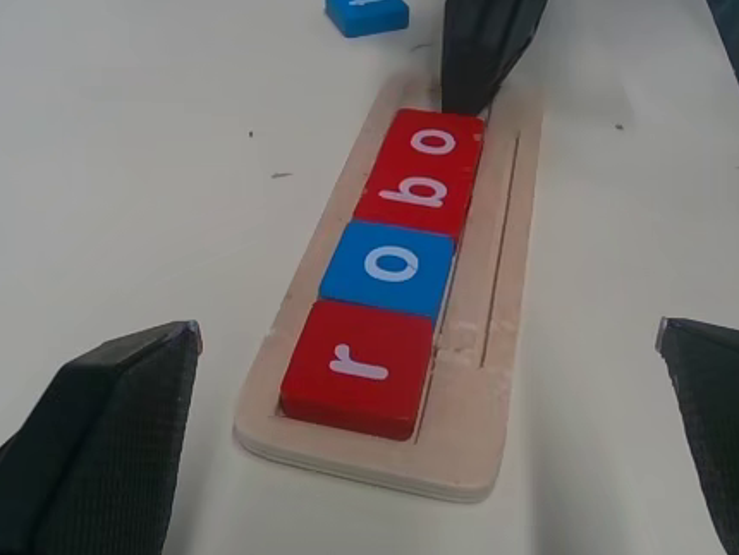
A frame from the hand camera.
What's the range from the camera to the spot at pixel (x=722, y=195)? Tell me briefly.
That's 23 centimetres.

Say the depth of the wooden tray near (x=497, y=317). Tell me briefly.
The wooden tray near (x=497, y=317) sits about 18 centimetres away.

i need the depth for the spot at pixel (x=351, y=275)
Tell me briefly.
Estimated at 18 centimetres.

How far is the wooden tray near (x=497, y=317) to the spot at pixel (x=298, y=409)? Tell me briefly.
Close to 6 centimetres.

